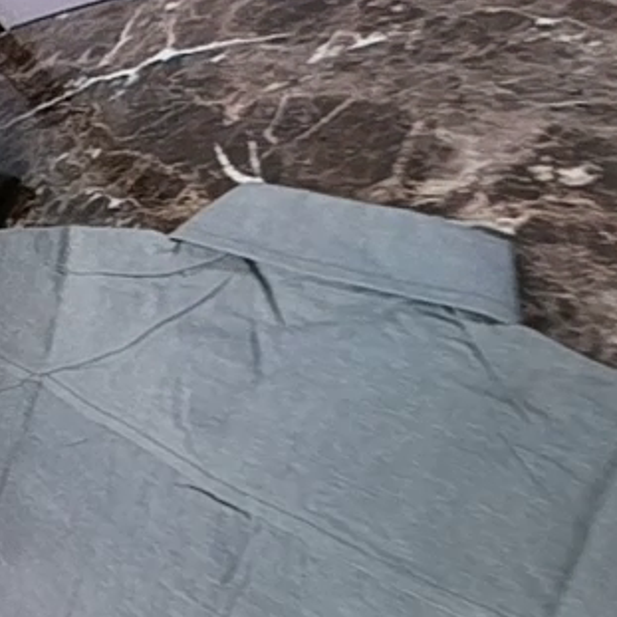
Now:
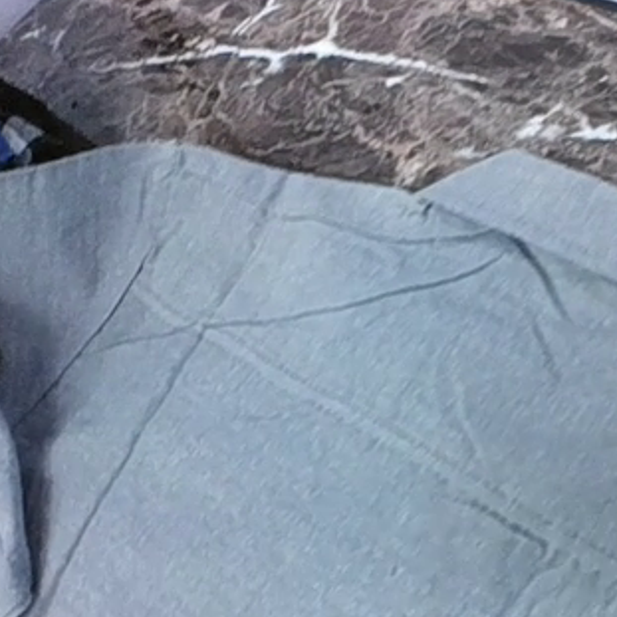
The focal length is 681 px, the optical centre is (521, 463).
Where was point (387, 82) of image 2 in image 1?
[214, 60]
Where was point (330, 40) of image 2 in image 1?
[170, 47]
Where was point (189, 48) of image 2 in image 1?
[67, 88]
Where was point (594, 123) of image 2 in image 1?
[365, 35]
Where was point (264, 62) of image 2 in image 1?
[124, 78]
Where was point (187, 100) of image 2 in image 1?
[72, 123]
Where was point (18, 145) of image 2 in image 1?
out of view
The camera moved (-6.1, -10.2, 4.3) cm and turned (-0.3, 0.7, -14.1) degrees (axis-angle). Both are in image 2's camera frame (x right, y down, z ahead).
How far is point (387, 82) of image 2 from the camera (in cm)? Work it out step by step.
In image 1: (214, 60)
Lens distortion: too large to triangulate
Depth ≈ 28.7 cm
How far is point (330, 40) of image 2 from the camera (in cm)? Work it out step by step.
In image 1: (170, 47)
Lens distortion: too large to triangulate
Depth ≈ 30.2 cm
